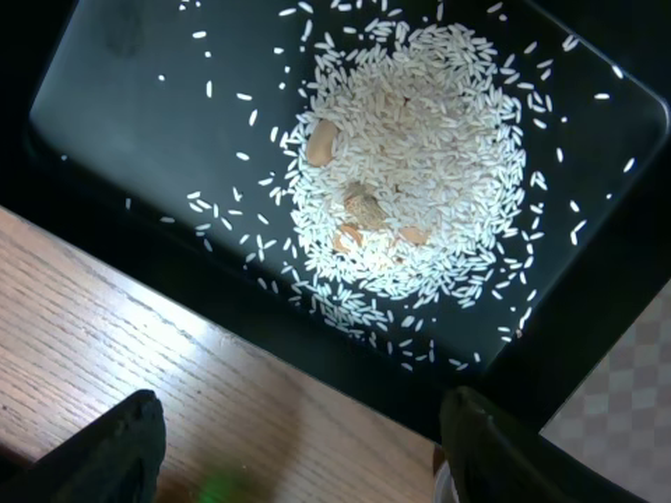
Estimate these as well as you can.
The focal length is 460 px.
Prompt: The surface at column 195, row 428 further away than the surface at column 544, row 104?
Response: yes

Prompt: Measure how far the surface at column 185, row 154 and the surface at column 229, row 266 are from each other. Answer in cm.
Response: 5.5 centimeters

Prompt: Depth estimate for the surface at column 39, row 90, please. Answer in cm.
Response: 18.4 centimeters

